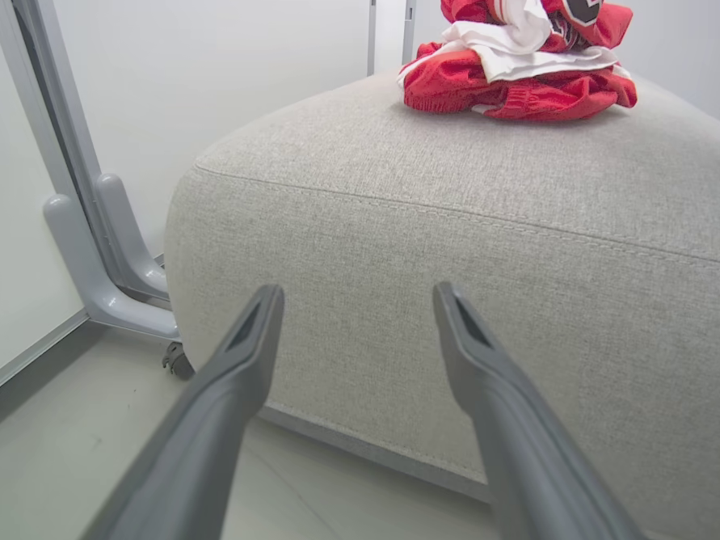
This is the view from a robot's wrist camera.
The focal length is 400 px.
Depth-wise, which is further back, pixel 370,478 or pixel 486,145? pixel 370,478
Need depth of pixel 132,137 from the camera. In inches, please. ~22.9 inches
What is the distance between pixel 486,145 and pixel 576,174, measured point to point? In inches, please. ~2.6 inches
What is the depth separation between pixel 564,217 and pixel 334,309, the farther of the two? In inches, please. ~2.2 inches
